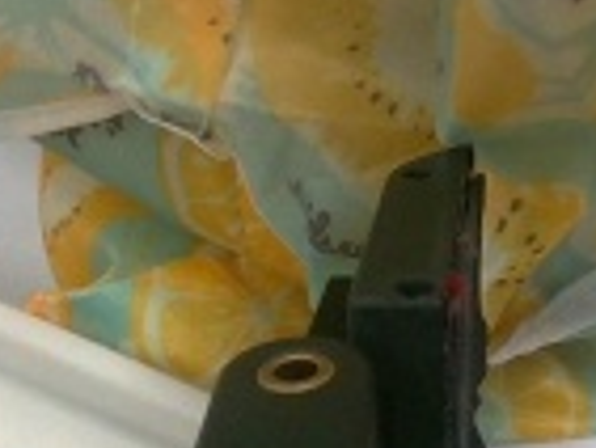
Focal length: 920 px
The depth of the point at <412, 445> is 8 centimetres.
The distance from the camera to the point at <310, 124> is 11 centimetres.
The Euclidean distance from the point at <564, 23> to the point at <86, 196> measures 13 centimetres.
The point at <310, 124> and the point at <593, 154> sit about 4 centimetres from each other.
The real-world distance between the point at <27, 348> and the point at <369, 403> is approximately 12 centimetres.
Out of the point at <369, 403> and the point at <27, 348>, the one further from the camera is the point at <27, 348>.
